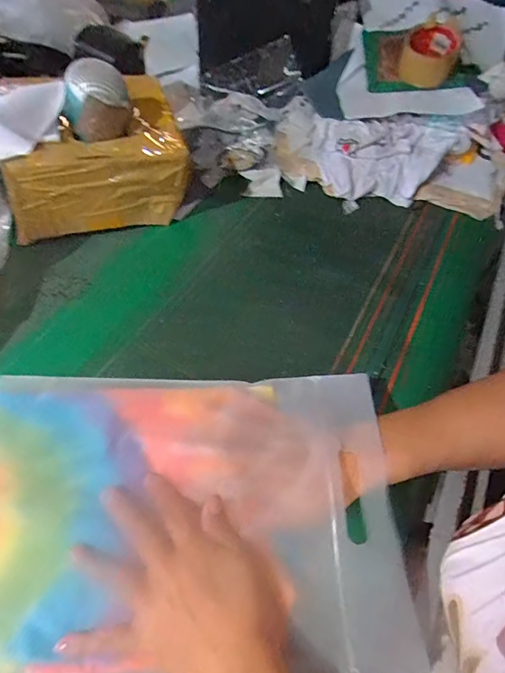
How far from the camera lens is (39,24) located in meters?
0.815

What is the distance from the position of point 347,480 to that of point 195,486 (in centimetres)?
12.7

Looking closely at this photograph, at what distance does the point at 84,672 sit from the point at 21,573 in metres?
0.082

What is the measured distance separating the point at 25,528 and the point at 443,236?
67.3 centimetres

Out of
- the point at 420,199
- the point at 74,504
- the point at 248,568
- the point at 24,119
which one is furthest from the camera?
the point at 420,199

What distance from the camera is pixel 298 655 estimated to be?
27.9 cm

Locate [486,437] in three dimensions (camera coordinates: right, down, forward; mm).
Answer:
(195, 84, 339)

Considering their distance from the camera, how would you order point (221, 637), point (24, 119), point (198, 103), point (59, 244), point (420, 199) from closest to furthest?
1. point (221, 637)
2. point (24, 119)
3. point (59, 244)
4. point (420, 199)
5. point (198, 103)

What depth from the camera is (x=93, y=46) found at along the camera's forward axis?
65.7 centimetres

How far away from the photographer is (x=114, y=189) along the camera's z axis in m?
0.508

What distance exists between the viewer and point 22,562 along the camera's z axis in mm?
306

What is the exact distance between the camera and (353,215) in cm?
64.2

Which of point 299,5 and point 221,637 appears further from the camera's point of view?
point 299,5

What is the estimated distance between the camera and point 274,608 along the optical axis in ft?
0.908

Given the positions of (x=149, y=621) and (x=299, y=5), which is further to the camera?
(x=299, y=5)

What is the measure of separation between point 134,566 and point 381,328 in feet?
1.656

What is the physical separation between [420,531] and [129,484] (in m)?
0.243

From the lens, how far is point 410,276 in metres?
0.658

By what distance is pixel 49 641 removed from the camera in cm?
28.4

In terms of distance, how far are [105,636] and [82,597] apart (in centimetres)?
3.2

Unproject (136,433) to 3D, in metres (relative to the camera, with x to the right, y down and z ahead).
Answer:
(-0.106, 0.089, 0.371)

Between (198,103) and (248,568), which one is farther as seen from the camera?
(198,103)

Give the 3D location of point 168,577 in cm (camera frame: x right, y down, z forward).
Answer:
(-6.0, 17.0, 28.7)
